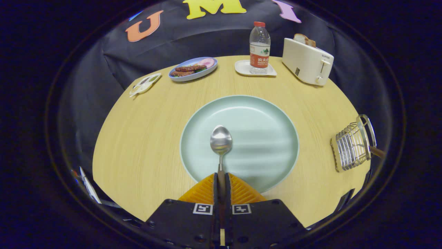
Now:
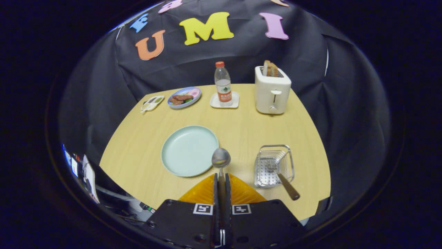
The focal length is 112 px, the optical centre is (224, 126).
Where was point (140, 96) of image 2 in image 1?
[128, 82]
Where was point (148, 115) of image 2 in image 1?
[142, 98]
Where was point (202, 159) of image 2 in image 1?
[273, 150]
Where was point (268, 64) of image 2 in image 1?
[303, 36]
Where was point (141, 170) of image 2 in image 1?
[147, 191]
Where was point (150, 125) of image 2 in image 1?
[145, 110]
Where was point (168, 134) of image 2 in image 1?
[183, 116]
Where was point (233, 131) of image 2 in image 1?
[290, 103]
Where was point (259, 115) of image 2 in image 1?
[304, 85]
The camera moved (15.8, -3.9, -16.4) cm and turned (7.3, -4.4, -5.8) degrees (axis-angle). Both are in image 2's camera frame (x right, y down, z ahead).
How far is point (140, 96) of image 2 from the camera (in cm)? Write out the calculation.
In image 1: (128, 82)
Lens distortion: too large to triangulate
Depth by eye ≈ 87.1 cm
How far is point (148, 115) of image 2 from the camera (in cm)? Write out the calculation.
In image 1: (142, 98)
Lens distortion: too large to triangulate
Depth by eye ≈ 55.4 cm
